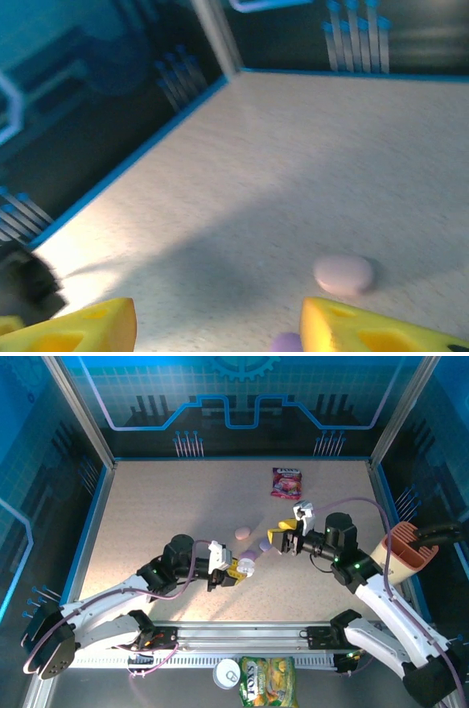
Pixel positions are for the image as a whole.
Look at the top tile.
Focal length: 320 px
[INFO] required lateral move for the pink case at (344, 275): Right.
